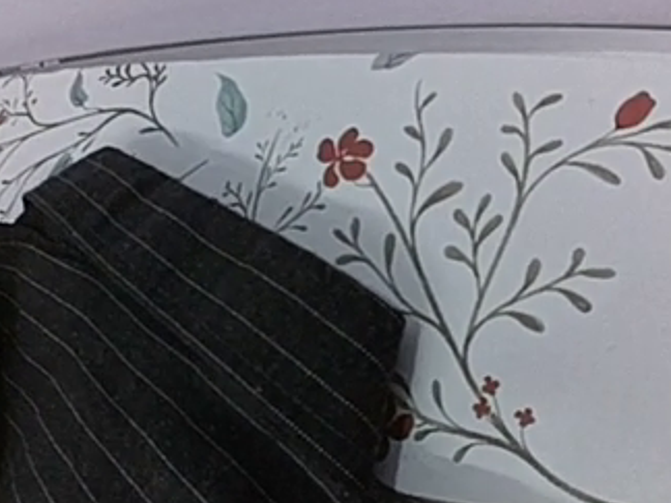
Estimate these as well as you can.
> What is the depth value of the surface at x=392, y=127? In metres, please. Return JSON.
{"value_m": 0.189}
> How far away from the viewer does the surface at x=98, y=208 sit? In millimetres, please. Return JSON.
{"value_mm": 218}
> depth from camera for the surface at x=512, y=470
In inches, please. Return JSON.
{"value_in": 5.4}
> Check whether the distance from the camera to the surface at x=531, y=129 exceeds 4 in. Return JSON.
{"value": true}
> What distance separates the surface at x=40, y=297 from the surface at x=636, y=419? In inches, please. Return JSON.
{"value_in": 7.2}
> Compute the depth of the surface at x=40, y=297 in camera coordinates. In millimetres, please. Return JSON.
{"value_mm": 219}
